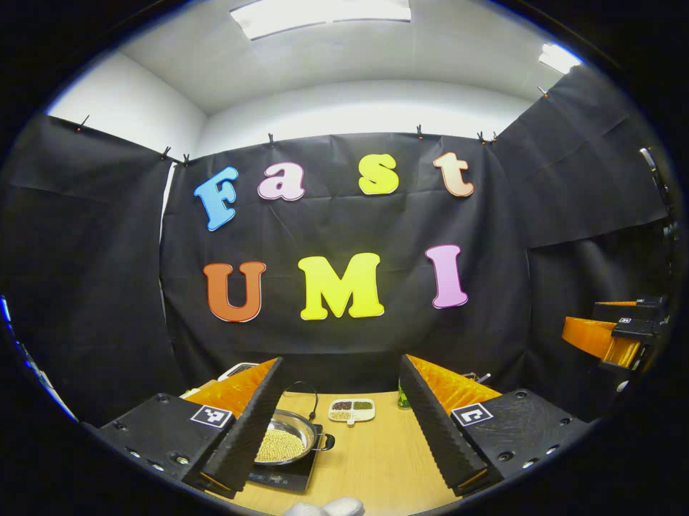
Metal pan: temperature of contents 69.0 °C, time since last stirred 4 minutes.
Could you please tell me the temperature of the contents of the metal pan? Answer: 69.0 °C
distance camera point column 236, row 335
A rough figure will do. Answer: 0.87 m
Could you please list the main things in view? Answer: There are colourful letters on black fabric, a wooden table, a metal pan of yellowish beans on a black cooktop, a small divided dish, and black and orange gripper fingers.
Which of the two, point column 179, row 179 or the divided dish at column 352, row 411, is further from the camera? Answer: point column 179, row 179
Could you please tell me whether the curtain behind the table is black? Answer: Yes, it is.
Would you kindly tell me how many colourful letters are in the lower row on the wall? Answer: Three letters
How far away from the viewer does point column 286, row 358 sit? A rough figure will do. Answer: 0.86 m
